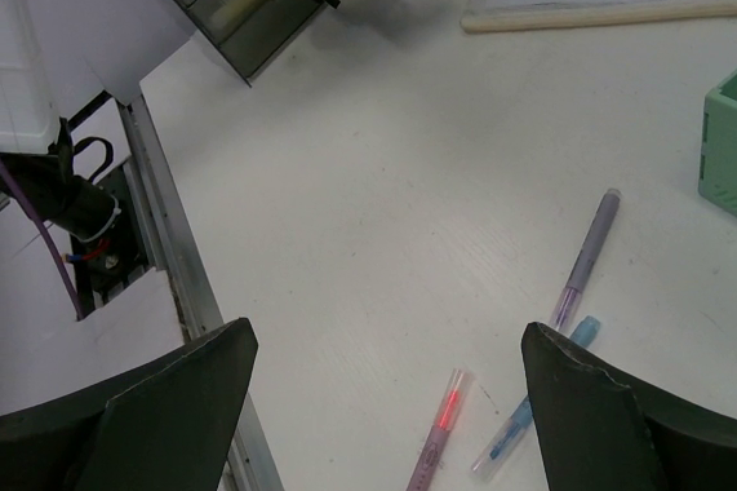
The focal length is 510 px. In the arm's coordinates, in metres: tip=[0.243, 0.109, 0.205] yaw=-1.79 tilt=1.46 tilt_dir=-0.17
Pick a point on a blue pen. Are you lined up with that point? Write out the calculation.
Blue pen: pixel (514, 428)
Going straight down, the gripper lands at: (520, 464)
Error right in the image ≈ 0.000 m
Error up in the image ≈ 0.019 m
Image right, in the arm's axes = (cos(yaw), sin(yaw)) = (cos(-1.79), sin(-1.79)) = (-0.217, -0.976)
Image up, in the arm's axes = (-sin(yaw), cos(yaw)) = (0.976, -0.217)
Move = error right × image right + error up × image up = 0.000 × (-0.217, -0.976) + 0.019 × (0.976, -0.217) = (0.019, -0.004) m
Goal = tip + move = (0.243, 0.109) + (0.019, -0.004) = (0.262, 0.105) m
Length of the move = √(0.019² + (-0.004)²) = 0.019 m
Lined up (within 0.02 m)? 0.019 < 0.02, so yes
